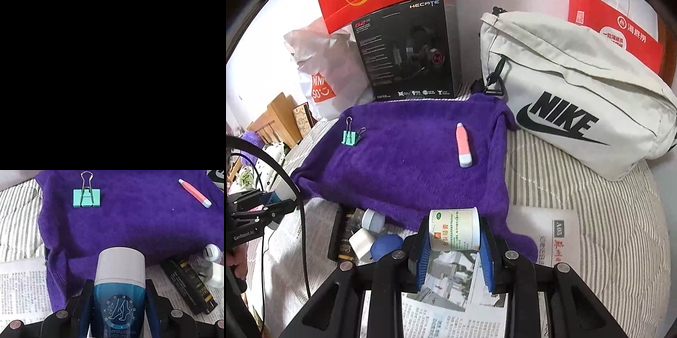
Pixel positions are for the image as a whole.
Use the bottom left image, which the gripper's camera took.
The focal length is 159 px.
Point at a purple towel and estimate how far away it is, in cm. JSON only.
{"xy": [139, 209], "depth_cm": 24.9}
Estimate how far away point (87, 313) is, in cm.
8.5
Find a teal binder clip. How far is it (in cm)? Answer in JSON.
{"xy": [86, 195], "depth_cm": 23.2}
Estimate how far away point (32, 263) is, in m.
0.178
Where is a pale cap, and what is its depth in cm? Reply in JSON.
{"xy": [120, 265], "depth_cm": 10.2}
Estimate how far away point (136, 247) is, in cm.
20.6
